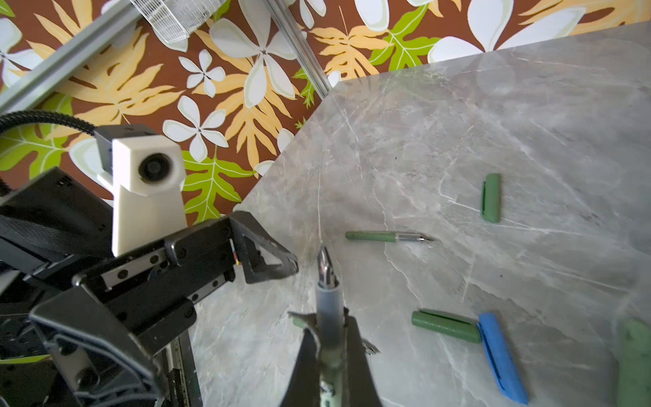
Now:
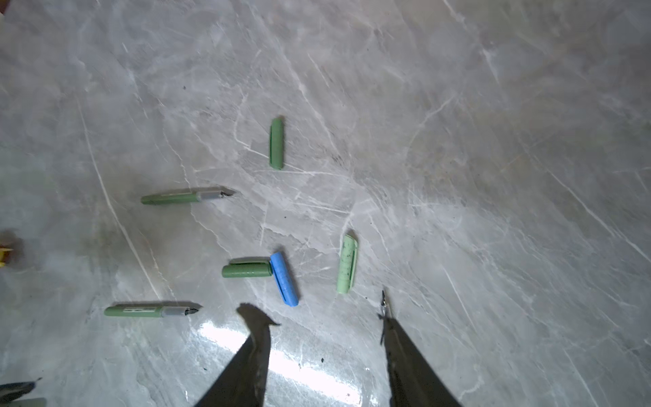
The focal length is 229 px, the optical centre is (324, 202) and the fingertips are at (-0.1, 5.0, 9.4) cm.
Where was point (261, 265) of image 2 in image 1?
[466, 325]
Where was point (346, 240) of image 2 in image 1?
[637, 330]
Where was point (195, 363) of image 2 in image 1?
out of view
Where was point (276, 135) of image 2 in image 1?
[491, 190]
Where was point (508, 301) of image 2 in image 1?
out of view
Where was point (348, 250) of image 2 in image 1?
[644, 345]
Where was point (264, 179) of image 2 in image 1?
[471, 231]
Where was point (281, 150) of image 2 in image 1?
[497, 204]
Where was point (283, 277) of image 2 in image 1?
[504, 358]
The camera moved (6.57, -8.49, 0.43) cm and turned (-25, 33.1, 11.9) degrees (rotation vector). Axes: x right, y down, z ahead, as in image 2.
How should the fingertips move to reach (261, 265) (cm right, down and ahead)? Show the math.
Match in image 1: (466, 325)
Lens distortion: small
Without the rotation = (466, 325) rotated by (25, -33.1, -11.9) degrees = (320, 193)
Shift in y = 193 − 265 = -72 px
Pixels from centre = 193 − 202 = -9 px
Depth = (focal length × move down − pixels from centre × move ahead) / shift = (229 × (-8.49) − (-9) × 0.43) / (-72) = (-1944.21 − (-3.87)) / (-72) = -1940.34 / (-72) = 26.9 cm
Right of the camera ≈ -7.4 cm
Down from the camera ≈ 6.9 cm
Offset = (right, down, depth) − fingertips = (-7.4, 6.9, 26.9) − (-0.1, 5.0, 9.4) = (-7.3, 1.9, 17.5) cm
Between the fingers? no
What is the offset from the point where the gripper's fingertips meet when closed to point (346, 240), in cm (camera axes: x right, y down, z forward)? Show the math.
Match in image 1: (637, 330)
Lens distortion: small
Without the rotation = (637, 330) rotated by (25, -33.1, -11.9) degrees = (406, 166)
Shift in y = 166 − 240 = -74 px
Pixels from centre = 166 − 202 = -36 px
Depth = (focal length × move down − pixels from centre × move ahead) / shift = (229 × (-8.49) − (-36) × 0.43) / (-74) = (-1944.21 − (-15.48)) / (-74) = -1928.73 / (-74) = 26.1 cm
Right of the camera ≈ 2.5 cm
Down from the camera ≈ 4.1 cm
Offset = (right, down, depth) − fingertips = (2.5, 4.1, 26.1) − (-0.1, 5.0, 9.4) = (2.6, -0.9, 16.7) cm
Between the fingers? no
